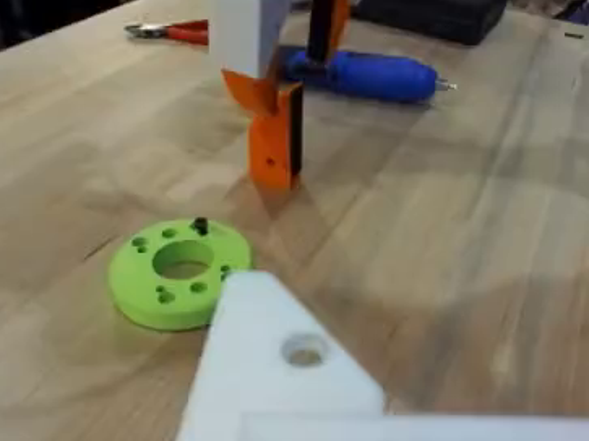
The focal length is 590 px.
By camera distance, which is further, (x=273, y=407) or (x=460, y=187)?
(x=460, y=187)

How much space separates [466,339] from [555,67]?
1.622 feet

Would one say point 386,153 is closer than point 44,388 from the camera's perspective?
No

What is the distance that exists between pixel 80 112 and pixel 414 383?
16.30 inches

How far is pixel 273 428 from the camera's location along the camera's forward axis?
0.343ft

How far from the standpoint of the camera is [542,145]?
1.828 ft

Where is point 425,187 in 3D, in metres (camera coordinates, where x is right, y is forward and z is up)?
(0.112, 0.495, 0.028)

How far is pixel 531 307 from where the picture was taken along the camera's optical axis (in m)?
0.384

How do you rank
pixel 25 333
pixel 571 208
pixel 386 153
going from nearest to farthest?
pixel 25 333 → pixel 571 208 → pixel 386 153

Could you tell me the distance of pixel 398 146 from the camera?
0.548 m

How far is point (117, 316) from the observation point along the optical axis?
0.381m

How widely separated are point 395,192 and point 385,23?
40.4cm

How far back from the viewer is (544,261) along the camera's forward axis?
0.420 m

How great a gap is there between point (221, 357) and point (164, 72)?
1.895 ft

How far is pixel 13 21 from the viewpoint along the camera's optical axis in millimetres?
2574

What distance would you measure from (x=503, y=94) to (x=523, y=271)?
11.98 inches

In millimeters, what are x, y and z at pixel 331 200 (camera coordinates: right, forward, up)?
(31, 478, 16)

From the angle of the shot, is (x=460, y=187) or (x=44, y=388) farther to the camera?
(x=460, y=187)

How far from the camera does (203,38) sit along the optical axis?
0.727 m

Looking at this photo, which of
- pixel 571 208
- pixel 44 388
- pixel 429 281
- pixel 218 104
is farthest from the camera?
pixel 218 104

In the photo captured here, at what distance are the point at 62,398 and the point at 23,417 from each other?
1.9cm

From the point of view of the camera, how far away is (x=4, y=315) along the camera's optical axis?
0.383m

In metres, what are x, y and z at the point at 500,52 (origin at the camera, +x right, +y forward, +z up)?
(0.270, 0.745, 0.221)
